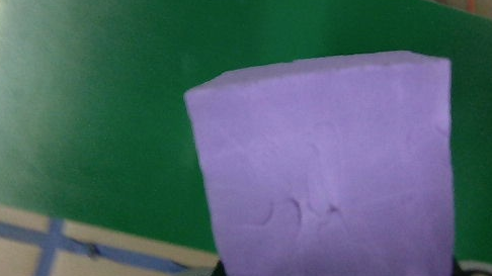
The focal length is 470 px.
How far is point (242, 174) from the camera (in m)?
0.116
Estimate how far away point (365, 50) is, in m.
0.236
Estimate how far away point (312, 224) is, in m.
0.116
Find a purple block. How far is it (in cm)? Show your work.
Location: (325, 151)
Edges: (205, 186), (451, 181)
Size in the image = sqrt((451 - 205)**2 + (186 - 181)**2) = 246 px
Physical size ~ 6.3 cm
Depth = focal length * physical size / size in the image = 470 * 6.3 / 246 = 12.0 cm
